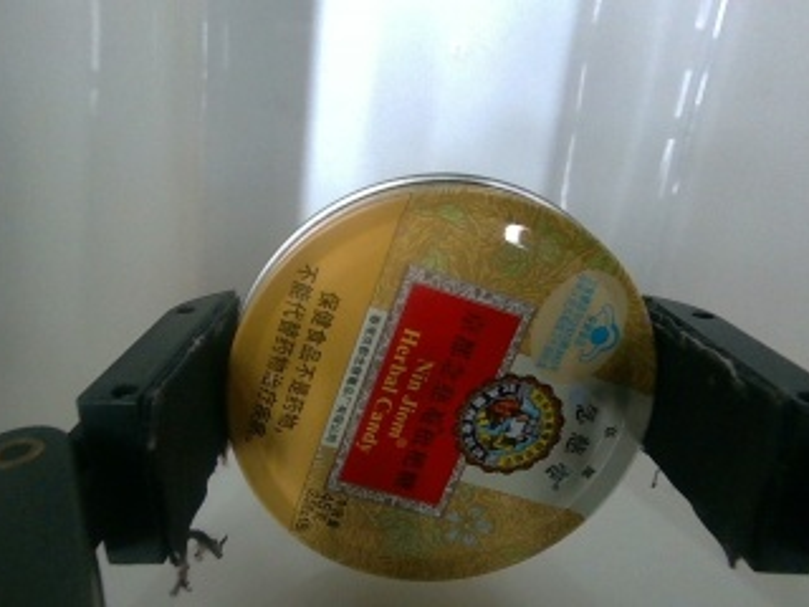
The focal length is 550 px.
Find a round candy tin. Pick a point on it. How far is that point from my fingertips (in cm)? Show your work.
Where the fingertips would meet: pixel (421, 335), depth ≈ 11.2 cm
Round candy tin: pixel (443, 352), depth ≈ 8.3 cm
Ahead = object depth − fingertip depth = 8.3 − 11.2 = -2.9 cm
Right of the fingertips ≈ 0.1 cm
Down from the fingertips ≈ 0.1 cm
Distance = √(ahead² + right² + down²) = √((-2.9)² + 0.1² + 0.1²) = 2.9 cm
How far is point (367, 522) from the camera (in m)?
0.090
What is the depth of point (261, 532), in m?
0.219
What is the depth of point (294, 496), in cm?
9.0
